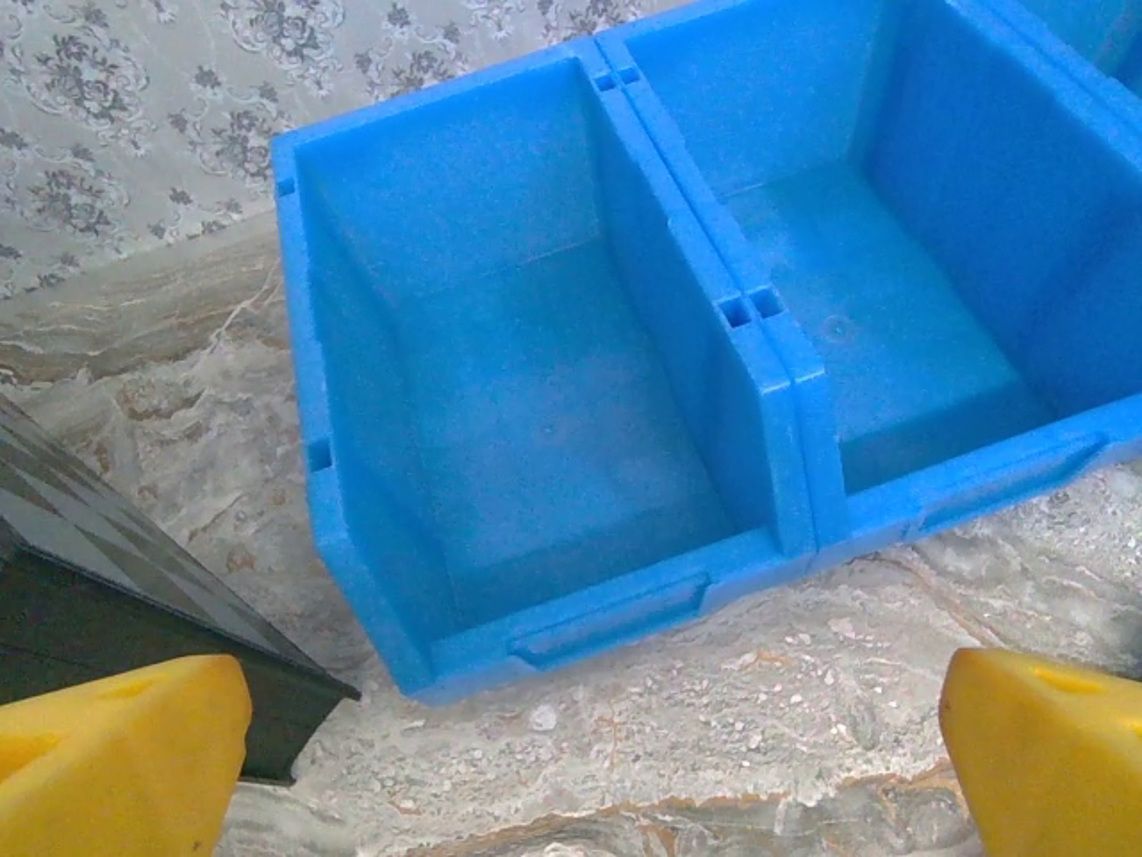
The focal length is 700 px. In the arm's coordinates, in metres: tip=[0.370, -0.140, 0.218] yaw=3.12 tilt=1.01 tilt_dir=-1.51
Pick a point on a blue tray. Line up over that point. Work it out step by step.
Blue tray: pixel (696, 304)
Going straight down, the gripper lands at: (656, 806)
Error right in the picture: about 0.027 m
Error up in the picture: about 0.152 m
Picture right, in the arm's axes = (cos(yaw), sin(yaw)) = (cos(3.12), sin(3.12)) = (-1.000, 0.022)
Picture up, in the arm's axes = (-sin(yaw), cos(yaw)) = (-0.022, -1.000)
Move = error right * picture right + error up * picture up = 0.027 * (-1.000, 0.022) + 0.152 * (-0.022, -1.000) = (-0.030, -0.151) m
New position = tip + move = (0.370, -0.140) + (-0.030, -0.151) = (0.340, -0.291) m
Length of the move = sqrt((-0.030)^2 + (-0.151)^2) = 0.154 m
Lined up already (within 0.02 m)? 0.154 >= 0.02, so no
